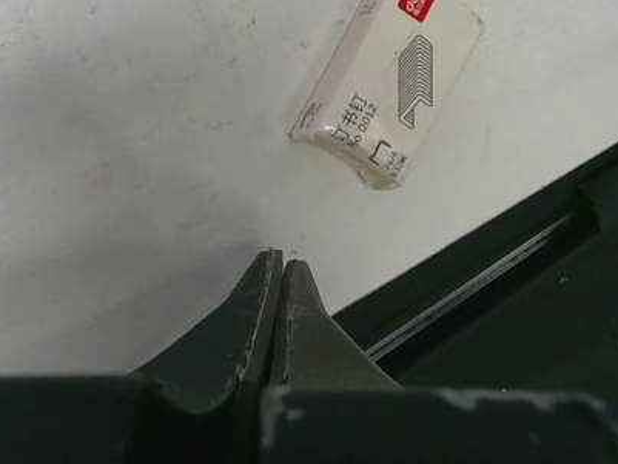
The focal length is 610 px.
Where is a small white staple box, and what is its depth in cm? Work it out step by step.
Pixel: (410, 36)
Edge pixels: (338, 47), (443, 103)
Apparent span = sqrt((443 - 338)^2 + (103 - 47)^2) = 119 px
True span: about 3.2 cm
Depth = focal length * true span / apparent span = 610 * 3.2 / 119 = 16.4 cm
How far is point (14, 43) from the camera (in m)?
0.13
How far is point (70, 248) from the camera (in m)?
0.14
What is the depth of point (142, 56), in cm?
14.3
